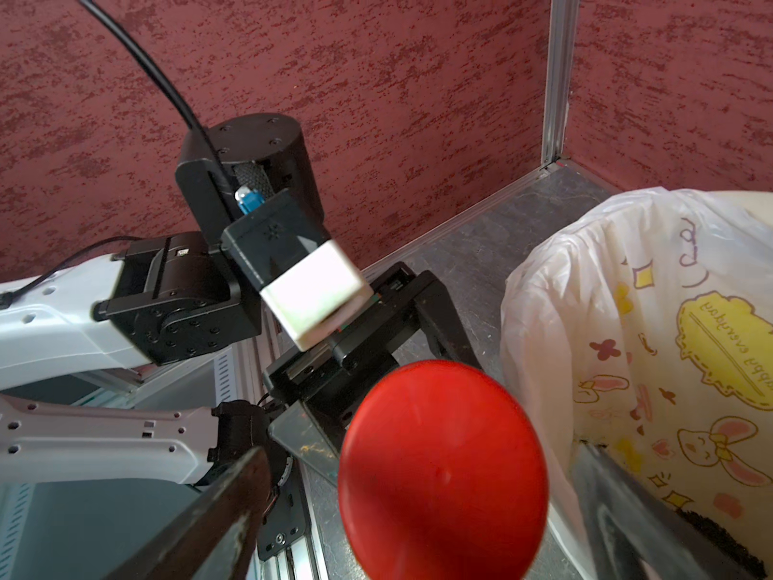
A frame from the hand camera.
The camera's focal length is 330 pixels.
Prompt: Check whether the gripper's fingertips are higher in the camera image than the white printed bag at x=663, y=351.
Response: no

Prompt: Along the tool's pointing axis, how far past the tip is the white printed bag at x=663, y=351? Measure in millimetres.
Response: approximately 161 mm

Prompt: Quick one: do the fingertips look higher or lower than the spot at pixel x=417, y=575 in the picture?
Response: higher

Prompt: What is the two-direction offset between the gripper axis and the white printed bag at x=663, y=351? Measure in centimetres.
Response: right by 20.5 cm; down by 8.3 cm

